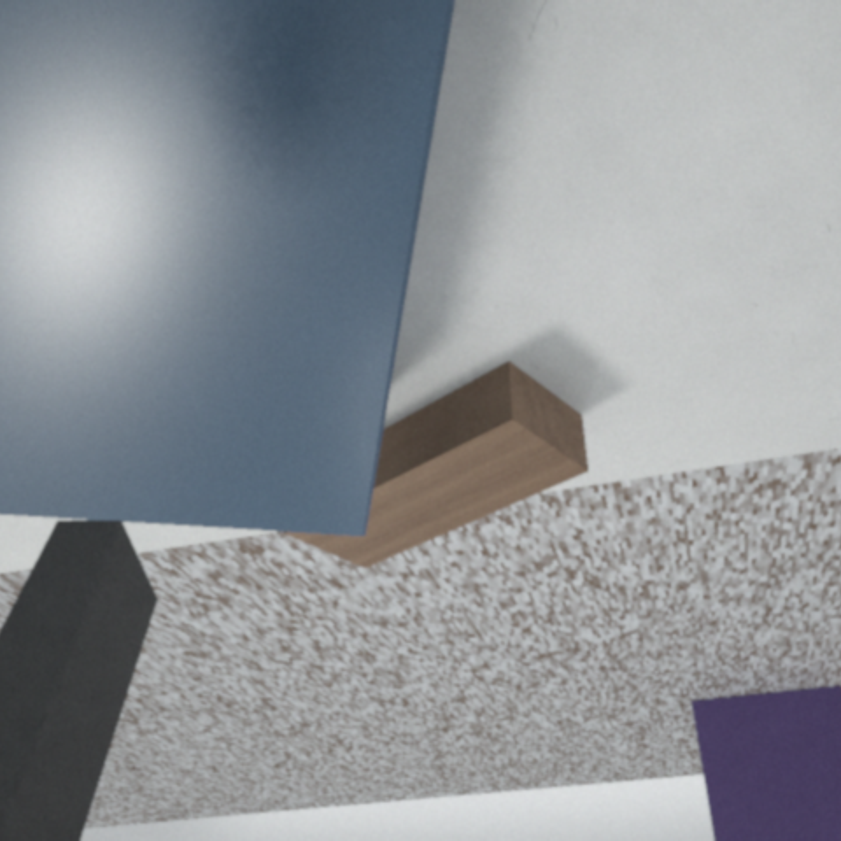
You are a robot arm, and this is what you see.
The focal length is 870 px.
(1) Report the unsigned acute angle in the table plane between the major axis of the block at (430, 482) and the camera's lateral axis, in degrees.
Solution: 44°
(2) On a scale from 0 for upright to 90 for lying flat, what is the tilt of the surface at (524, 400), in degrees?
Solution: 0°
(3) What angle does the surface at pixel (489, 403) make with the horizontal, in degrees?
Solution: 90°
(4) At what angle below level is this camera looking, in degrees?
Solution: 35°
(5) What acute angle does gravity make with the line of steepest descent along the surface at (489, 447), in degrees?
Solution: 90°
